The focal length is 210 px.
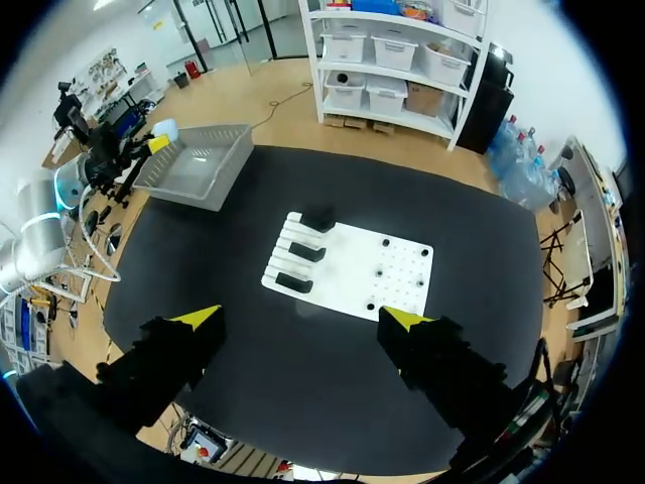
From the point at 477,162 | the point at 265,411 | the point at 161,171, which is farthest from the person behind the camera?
the point at 477,162

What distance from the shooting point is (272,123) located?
68.60 inches

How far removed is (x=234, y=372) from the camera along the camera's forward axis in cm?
31.5

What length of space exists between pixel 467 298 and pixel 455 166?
145.1cm

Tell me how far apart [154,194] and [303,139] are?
1355mm

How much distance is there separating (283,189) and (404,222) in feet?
0.88

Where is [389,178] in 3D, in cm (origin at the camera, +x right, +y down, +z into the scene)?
(17.8, -12.6, 44.2)

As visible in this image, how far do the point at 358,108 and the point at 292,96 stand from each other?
2.928 feet

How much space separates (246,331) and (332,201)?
0.31 m

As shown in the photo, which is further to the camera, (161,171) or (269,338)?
(161,171)

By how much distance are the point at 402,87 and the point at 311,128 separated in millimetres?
834

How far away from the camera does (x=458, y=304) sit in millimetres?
313

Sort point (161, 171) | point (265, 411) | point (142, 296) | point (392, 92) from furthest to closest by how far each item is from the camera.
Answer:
point (392, 92)
point (161, 171)
point (142, 296)
point (265, 411)

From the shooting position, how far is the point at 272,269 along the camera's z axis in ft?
1.26

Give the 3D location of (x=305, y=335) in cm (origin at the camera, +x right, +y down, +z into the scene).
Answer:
(-0.6, 17.0, 33.4)

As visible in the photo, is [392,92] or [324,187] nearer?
[324,187]

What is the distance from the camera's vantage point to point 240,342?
33.9 centimetres

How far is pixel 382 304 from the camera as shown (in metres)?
0.33

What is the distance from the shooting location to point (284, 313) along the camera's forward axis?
35.4cm

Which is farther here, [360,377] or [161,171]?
[161,171]

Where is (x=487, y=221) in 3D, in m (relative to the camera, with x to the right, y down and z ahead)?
(0.411, -0.032, 0.366)

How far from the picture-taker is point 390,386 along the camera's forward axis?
0.28 meters

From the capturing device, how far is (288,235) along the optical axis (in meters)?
0.41
